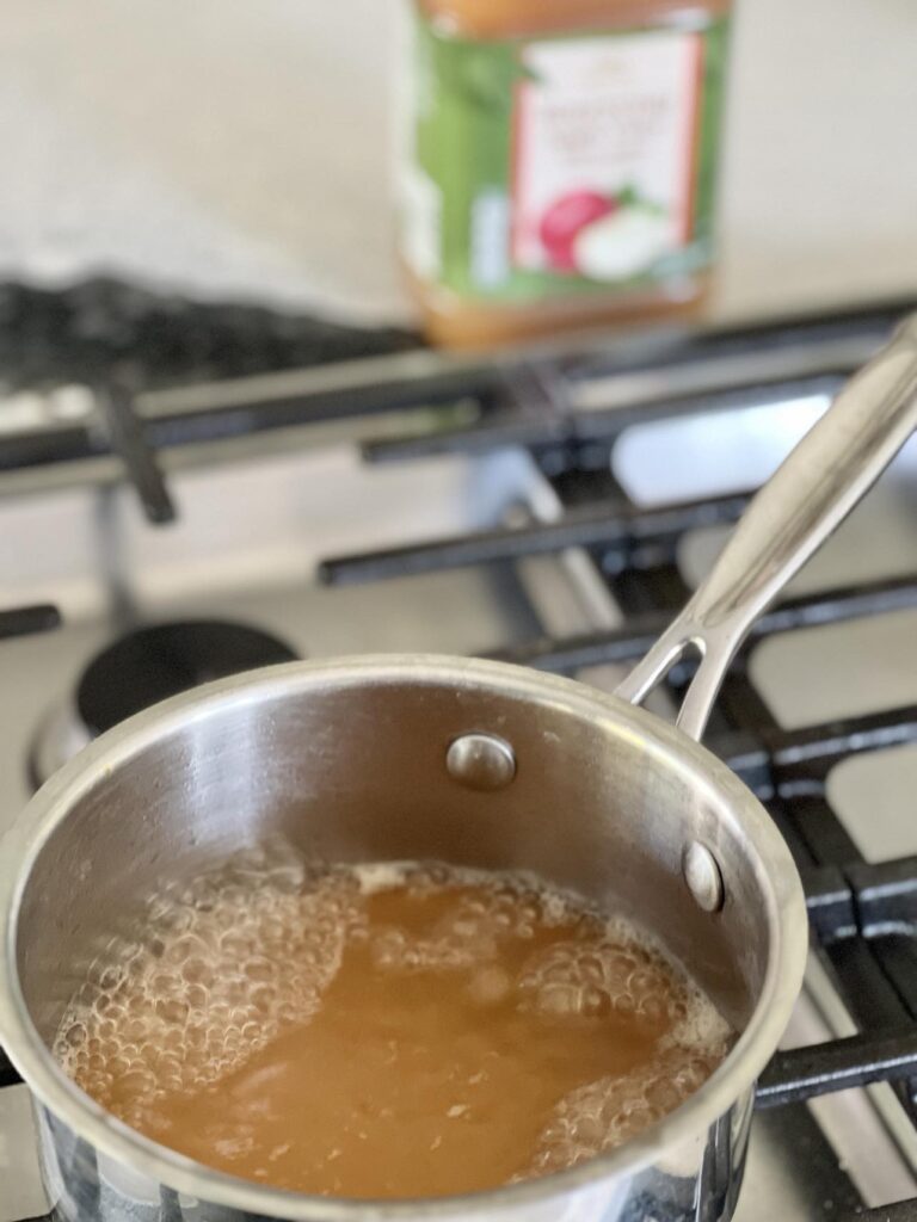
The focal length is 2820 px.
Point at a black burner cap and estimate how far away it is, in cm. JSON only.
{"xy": [167, 666], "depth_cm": 71.2}
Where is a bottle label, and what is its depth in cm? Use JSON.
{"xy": [561, 159], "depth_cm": 81.9}
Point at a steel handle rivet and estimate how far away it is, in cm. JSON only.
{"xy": [480, 761], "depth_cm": 64.1}
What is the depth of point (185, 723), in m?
0.618
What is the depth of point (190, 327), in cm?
87.1
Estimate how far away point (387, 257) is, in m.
0.921
